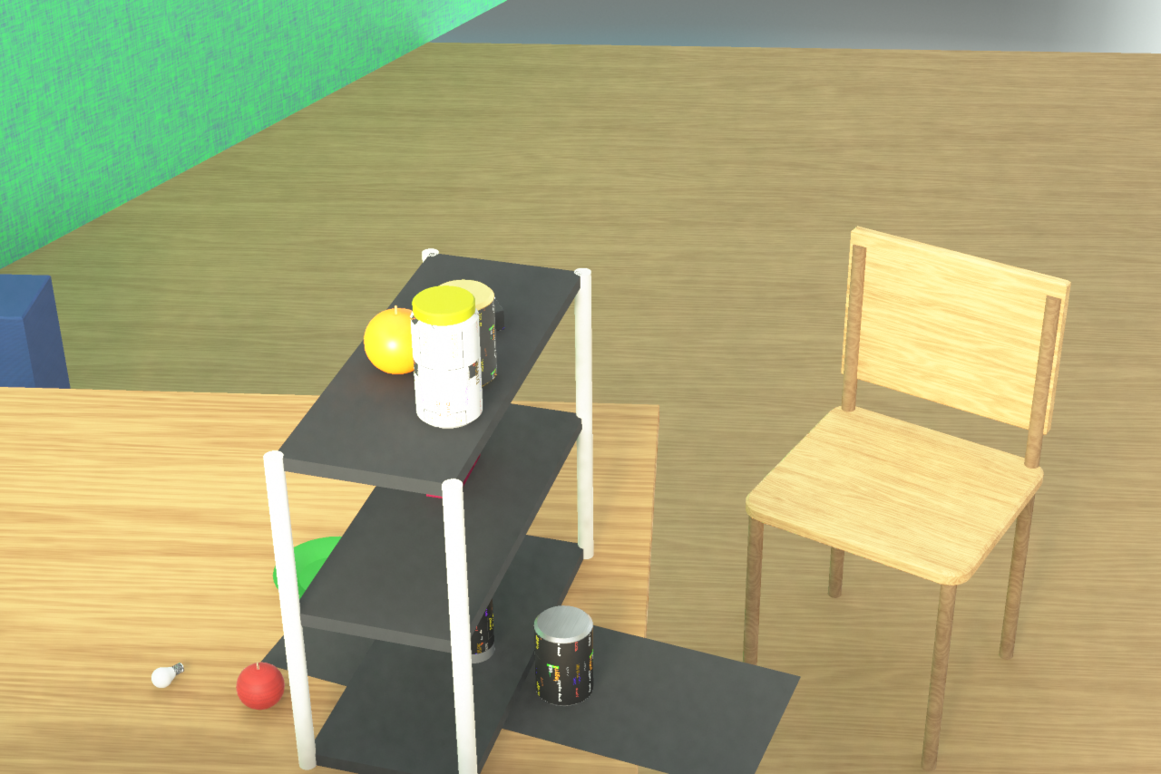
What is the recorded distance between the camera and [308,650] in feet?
8.33

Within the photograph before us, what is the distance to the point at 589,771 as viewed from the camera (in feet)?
7.66

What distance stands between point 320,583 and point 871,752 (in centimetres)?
164.7

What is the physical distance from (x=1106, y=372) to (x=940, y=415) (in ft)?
1.59

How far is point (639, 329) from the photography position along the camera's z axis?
498.5 centimetres

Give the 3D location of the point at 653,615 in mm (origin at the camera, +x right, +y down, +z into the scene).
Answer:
(151, 473, 3967)

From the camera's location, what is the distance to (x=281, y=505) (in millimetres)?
2140

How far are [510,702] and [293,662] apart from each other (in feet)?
1.02

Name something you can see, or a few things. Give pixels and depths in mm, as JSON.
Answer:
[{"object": "bulb", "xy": [166, 675], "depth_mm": 2465}]

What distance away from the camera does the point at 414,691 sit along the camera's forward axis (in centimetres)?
243.8

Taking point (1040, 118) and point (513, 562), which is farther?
point (1040, 118)

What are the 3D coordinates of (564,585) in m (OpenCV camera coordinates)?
(-0.022, 0.271, 2.625)

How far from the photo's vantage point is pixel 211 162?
5.89 meters

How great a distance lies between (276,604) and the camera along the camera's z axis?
2623 mm

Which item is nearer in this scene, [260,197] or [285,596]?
[285,596]

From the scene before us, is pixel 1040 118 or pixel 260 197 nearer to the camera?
pixel 260 197

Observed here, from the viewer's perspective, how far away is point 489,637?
8.128 ft

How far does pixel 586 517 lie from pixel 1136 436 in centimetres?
227.3
